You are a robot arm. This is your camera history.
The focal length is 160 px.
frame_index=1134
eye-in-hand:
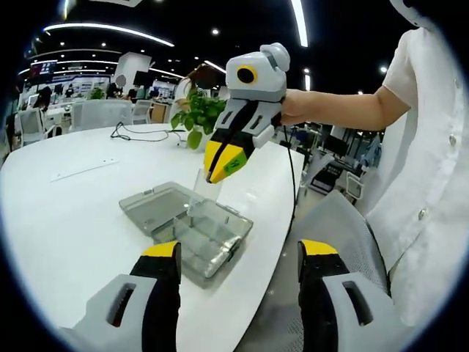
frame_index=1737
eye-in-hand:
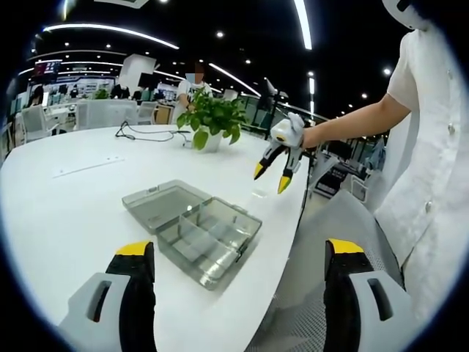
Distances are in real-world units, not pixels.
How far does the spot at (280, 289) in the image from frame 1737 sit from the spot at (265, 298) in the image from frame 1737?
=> 4.0 cm.
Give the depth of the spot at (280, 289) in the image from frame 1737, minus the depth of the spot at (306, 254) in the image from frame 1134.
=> 11.6 cm.
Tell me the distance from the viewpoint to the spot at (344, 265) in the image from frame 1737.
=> 6.1 cm.
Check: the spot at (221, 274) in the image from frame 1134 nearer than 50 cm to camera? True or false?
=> True.
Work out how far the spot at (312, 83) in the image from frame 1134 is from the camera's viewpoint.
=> 380.3 cm.
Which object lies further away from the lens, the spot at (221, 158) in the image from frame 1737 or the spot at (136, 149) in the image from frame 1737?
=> The spot at (221, 158) in the image from frame 1737.
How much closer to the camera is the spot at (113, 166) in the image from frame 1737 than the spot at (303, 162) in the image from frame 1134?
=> 89.8 cm.
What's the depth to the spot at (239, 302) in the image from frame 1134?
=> 17.1 cm.
